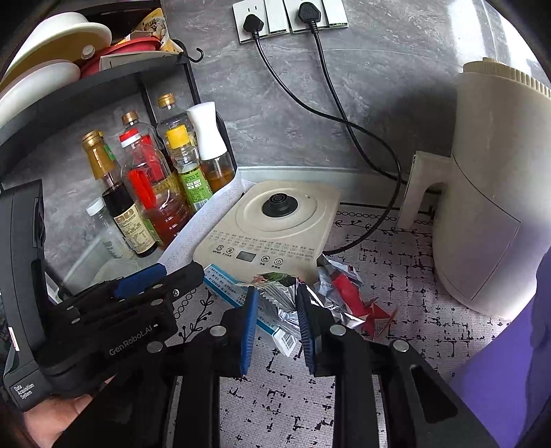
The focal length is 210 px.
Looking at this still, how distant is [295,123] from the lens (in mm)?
325

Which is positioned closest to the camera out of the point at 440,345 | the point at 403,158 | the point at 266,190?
the point at 440,345

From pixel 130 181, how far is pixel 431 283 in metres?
0.44

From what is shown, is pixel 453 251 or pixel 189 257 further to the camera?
pixel 189 257

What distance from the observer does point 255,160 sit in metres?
0.41

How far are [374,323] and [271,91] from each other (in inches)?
14.51

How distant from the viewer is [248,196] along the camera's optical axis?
1.229 ft

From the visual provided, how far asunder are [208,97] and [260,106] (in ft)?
0.38

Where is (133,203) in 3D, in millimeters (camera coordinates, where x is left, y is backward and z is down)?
(242, -299, -57)

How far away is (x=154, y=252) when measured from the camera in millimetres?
352

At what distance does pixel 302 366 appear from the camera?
0.585ft

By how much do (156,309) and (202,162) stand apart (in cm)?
31.5

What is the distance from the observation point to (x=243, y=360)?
0.07m

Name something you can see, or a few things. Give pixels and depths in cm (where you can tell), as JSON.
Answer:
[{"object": "patterned mat", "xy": [395, 275], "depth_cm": 22.9}, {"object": "cream air fryer", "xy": [488, 192]}]

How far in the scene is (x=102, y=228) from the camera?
307mm

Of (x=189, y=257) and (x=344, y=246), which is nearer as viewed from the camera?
(x=344, y=246)

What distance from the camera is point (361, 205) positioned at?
1.135 ft

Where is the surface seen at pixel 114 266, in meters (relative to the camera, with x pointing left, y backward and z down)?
(0.309, -0.316, 0.058)
